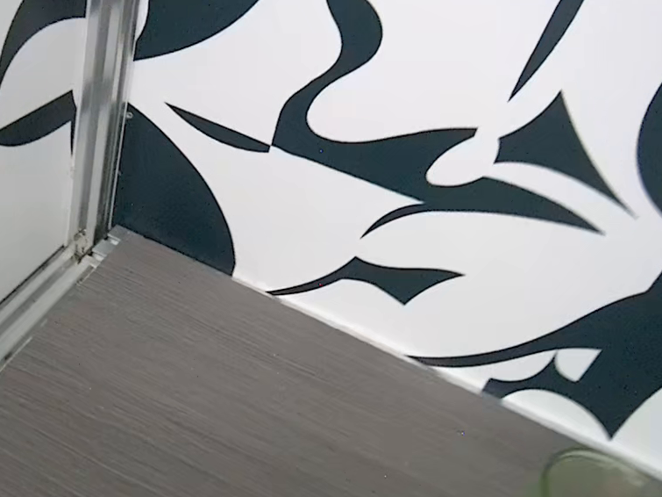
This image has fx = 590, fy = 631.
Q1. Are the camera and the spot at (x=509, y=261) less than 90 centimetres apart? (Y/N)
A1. Y

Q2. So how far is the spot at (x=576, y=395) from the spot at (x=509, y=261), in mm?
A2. I get 144 millimetres.

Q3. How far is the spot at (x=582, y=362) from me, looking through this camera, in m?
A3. The spot at (x=582, y=362) sits about 0.569 metres away.

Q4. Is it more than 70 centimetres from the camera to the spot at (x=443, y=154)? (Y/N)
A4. N

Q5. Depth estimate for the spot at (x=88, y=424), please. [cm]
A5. I'd estimate 38.3 centimetres.

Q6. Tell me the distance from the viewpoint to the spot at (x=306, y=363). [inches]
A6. About 19.9 inches from the camera.

